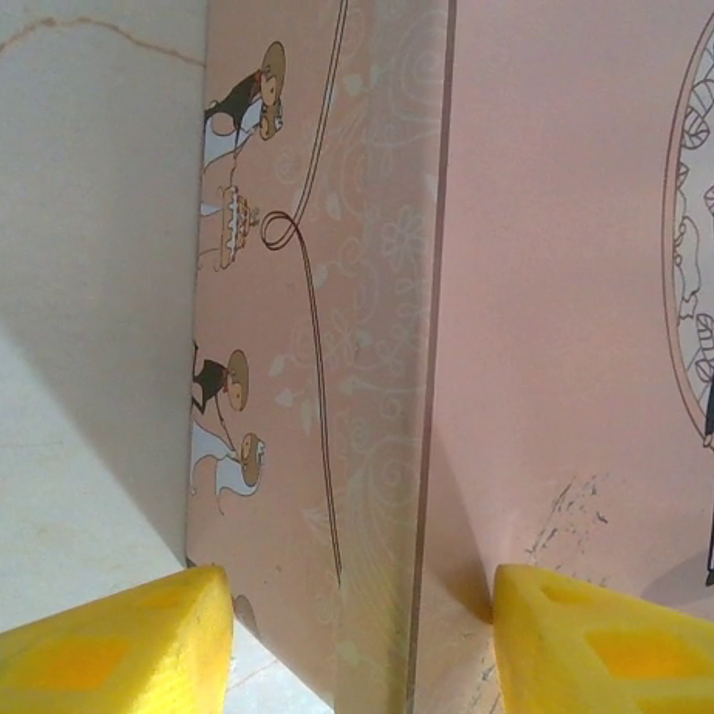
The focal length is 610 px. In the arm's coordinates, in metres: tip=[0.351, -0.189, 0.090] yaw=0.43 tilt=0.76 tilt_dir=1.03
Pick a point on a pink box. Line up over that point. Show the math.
Pink box: pixel (469, 207)
Going straight down, the gripper lands at: (358, 596)
Error right in the image ≈ 0.011 m
Error up in the image ≈ 0.058 m
Image right, in the arm's axes = (cos(yaw), sin(yaw)) = (cos(0.43), sin(0.43)) = (0.909, 0.417)
Image up, in the arm's axes = (-sin(yaw), cos(yaw)) = (-0.417, 0.909)
Move = error right · image right + error up · image up = 0.011 · (0.909, 0.417) + 0.058 · (-0.417, 0.909) = (-0.014, 0.057) m
Goal = tip + move = (0.351, -0.189) + (-0.014, 0.057) = (0.337, -0.132) m
Length of the move = √((-0.014)² + 0.057²) = 0.059 m
Lined up before moving (within 0.02 m)? 0.059 ≥ 0.02, so no
